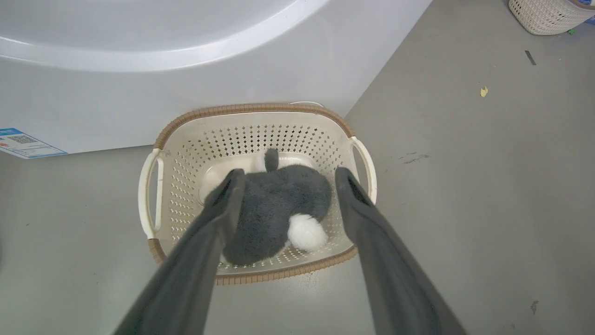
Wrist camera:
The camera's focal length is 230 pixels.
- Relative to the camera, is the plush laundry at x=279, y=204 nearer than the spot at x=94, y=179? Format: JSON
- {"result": true}
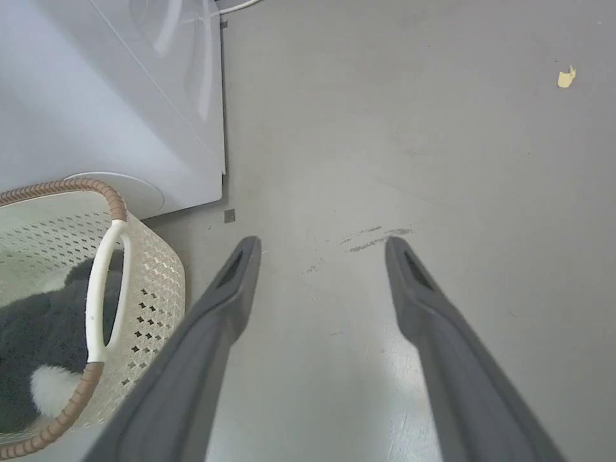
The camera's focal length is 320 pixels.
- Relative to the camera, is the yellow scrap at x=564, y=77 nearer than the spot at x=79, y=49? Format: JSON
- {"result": false}
